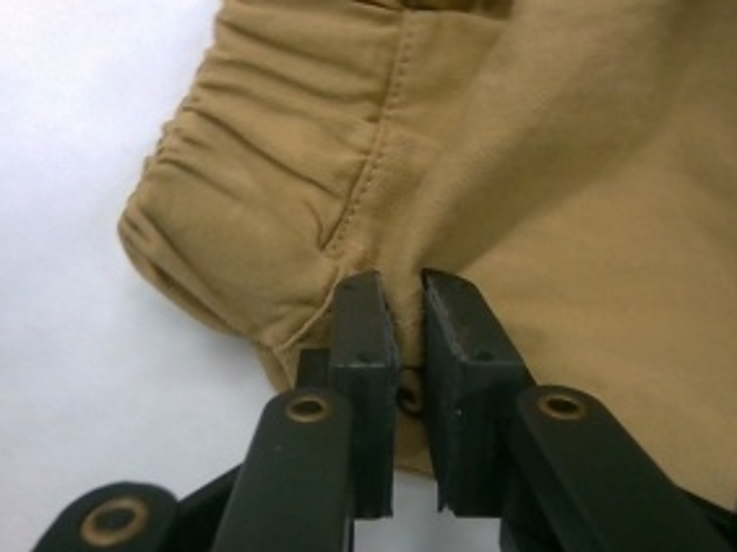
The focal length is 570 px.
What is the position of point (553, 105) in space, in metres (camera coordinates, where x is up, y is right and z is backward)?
(0.035, 0.037, -0.115)

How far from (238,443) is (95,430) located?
29mm

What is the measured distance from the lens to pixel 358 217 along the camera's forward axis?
0.109m

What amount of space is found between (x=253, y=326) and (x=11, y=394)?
0.185ft

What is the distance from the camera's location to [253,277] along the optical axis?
0.100 m

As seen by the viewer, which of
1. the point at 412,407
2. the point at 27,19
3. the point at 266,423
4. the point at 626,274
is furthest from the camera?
the point at 27,19

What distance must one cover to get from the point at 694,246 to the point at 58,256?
0.136 m

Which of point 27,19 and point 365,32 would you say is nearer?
point 365,32

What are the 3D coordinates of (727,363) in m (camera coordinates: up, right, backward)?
(-0.017, 0.069, -0.110)

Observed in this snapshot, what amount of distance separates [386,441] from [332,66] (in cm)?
8.2

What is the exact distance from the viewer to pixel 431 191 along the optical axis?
0.110 meters

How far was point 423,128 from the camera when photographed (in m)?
0.119

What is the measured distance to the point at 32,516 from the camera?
10.4 centimetres

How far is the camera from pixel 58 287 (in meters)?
0.119

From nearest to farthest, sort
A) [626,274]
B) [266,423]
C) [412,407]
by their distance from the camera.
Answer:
1. [266,423]
2. [412,407]
3. [626,274]

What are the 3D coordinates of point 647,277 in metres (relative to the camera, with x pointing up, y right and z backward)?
(0.000, 0.056, -0.115)

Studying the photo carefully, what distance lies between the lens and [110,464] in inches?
4.23

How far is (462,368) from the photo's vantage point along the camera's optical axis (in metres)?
0.075

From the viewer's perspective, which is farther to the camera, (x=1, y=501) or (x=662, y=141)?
(x=662, y=141)

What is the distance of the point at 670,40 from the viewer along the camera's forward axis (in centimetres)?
13.0

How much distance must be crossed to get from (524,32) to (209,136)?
7.2cm

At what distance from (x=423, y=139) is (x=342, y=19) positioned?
0.114 feet
